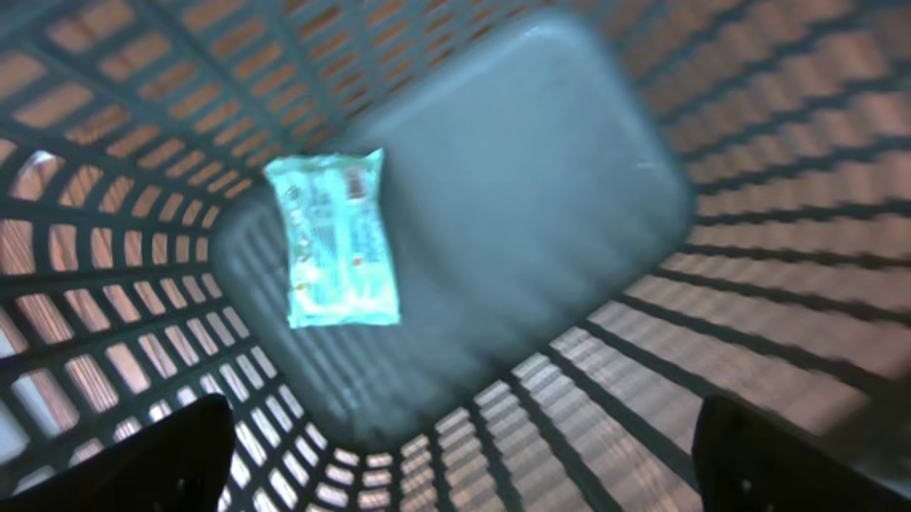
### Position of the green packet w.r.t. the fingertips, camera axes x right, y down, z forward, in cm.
(-8.4, -0.8, 25.0)

